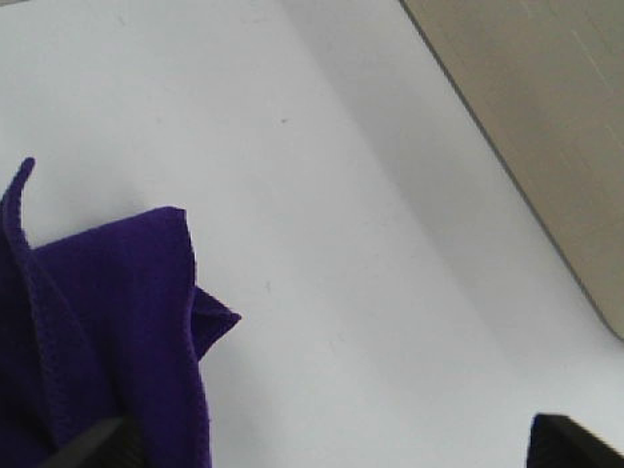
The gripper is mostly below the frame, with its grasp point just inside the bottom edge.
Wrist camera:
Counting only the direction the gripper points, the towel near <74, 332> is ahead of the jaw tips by 4.1 inches.
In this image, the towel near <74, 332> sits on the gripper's left.
